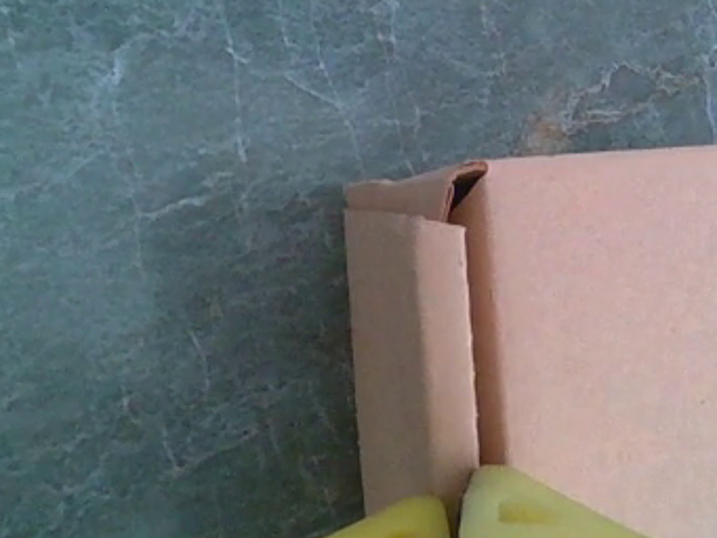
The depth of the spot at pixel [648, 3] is 174 mm.
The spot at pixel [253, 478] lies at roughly 122 mm from the camera.
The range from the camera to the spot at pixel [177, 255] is 114 mm.
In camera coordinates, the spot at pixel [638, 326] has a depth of 99 mm.
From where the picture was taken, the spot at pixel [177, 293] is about 114 mm away.
